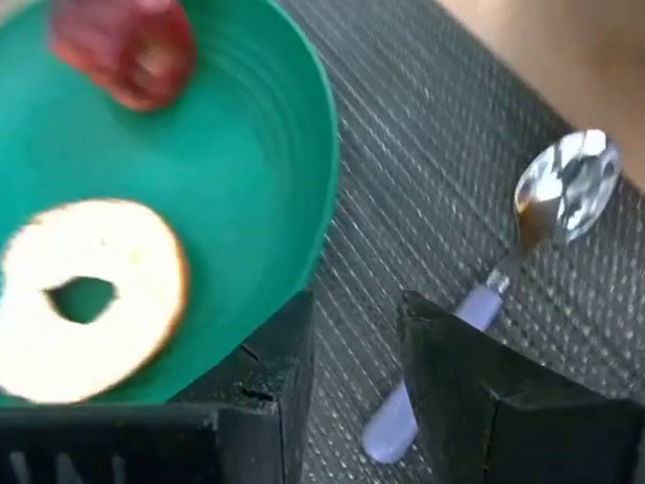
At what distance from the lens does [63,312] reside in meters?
0.24

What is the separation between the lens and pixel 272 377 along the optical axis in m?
0.07

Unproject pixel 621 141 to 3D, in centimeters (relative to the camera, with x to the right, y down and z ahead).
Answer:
(14.2, -4.7, 20.4)

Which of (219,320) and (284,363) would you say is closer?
(284,363)

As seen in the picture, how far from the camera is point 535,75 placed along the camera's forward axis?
227mm

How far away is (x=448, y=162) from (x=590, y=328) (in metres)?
0.10

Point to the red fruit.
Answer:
(126, 50)

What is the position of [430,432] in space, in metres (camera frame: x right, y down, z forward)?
(0.021, 0.037, 0.084)

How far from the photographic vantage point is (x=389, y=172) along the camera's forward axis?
0.752ft

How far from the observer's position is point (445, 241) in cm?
20.9

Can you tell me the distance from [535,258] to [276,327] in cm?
15.4

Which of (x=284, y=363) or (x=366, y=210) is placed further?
(x=366, y=210)

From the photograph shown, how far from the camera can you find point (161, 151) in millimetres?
267

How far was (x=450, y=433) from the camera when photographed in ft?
0.24

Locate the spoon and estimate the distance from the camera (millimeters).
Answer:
(526, 245), 199 millimeters

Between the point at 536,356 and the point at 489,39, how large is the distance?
0.17 meters

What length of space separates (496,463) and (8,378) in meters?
0.25

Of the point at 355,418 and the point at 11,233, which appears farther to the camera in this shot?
the point at 11,233

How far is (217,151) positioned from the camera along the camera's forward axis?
257 mm

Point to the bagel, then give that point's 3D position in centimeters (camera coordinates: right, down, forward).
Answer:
[85, 316], at (-12.5, 3.9, 23.1)
